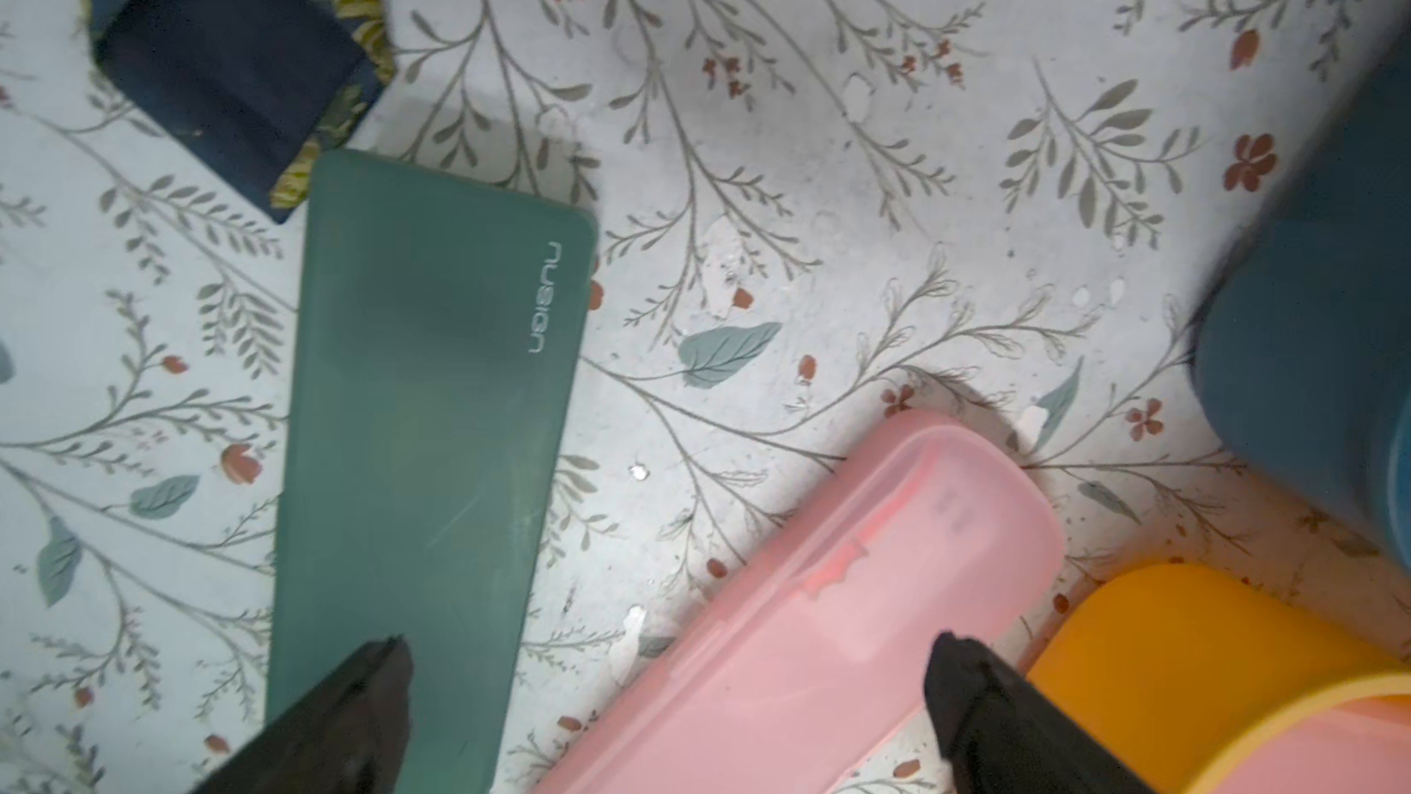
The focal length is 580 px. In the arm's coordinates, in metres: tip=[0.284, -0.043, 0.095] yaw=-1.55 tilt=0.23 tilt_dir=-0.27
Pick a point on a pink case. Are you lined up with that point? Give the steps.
Pink case: pixel (923, 546)
Spot straight below the gripper: (667, 441)
Offset right in the picture ≈ 0.079 m
Offset up in the picture ≈ -0.030 m
Picture right, in the arm's axes = (cos(yaw), sin(yaw)) = (cos(-1.55), sin(-1.55)) = (0.021, -1.000)
Picture up, in the arm's axes = (-sin(yaw), cos(yaw)) = (1.000, 0.021)
Move = offset right * picture right + offset up * picture up = 0.079 * (0.021, -1.000) + (-0.030) * (1.000, 0.021) = (-0.028, -0.080) m
New position = tip + move = (0.284, -0.043) + (-0.028, -0.080) = (0.256, -0.123) m
Length of the move = sqrt((-0.028)^2 + (-0.080)^2) = 0.085 m
Lined up (within 0.02 m)? 0.085 >= 0.02, so no
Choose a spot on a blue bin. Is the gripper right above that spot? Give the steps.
Blue bin: pixel (1364, 288)
Spot straight below the gripper: (667, 441)
Offset right in the picture ≈ 0.164 m
Offset up in the picture ≈ 0.051 m
Picture right, in the arm's axes = (cos(yaw), sin(yaw)) = (cos(-1.55), sin(-1.55)) = (0.021, -1.000)
Picture up, in the arm's axes = (-sin(yaw), cos(yaw)) = (1.000, 0.021)
Move = offset right * picture right + offset up * picture up = 0.164 * (0.021, -1.000) + 0.051 * (1.000, 0.021) = (0.054, -0.163) m
New position = tip + move = (0.284, -0.043) + (0.054, -0.163) = (0.338, -0.206) m
Length of the move = sqrt(0.054^2 + (-0.163)^2) = 0.172 m
Lined up (within 0.02 m)? 0.172 >= 0.02, so no
